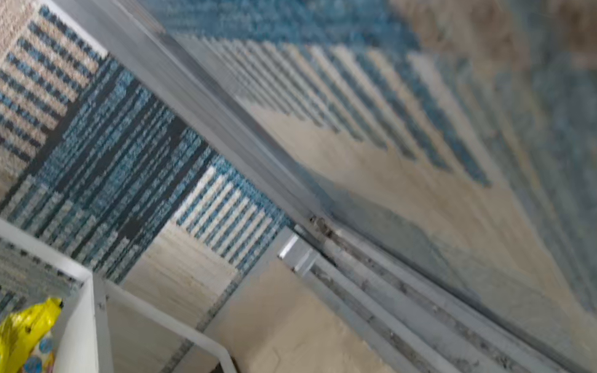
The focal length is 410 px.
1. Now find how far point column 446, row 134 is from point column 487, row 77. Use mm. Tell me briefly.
About 37 mm, straight-line.
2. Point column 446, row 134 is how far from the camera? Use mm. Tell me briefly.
About 136 mm from the camera.
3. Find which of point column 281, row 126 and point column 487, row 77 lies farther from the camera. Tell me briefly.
Point column 281, row 126 is the farther one.
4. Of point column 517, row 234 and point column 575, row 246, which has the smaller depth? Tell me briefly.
Point column 575, row 246 is closer to the camera.
